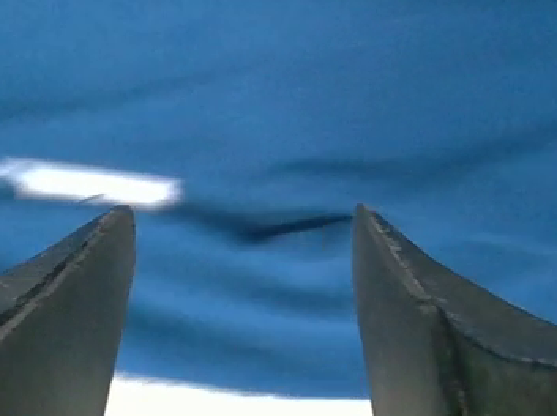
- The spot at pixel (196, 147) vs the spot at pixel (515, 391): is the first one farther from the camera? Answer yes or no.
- Yes
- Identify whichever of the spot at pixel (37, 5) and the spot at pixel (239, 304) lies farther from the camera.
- The spot at pixel (239, 304)
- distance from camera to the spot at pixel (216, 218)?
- 10.4 inches
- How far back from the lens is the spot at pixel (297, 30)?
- 9.0 inches
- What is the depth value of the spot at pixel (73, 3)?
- 9.0 inches
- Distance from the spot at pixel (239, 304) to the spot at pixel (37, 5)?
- 6.0 inches
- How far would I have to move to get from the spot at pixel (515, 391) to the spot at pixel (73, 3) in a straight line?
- 8.7 inches
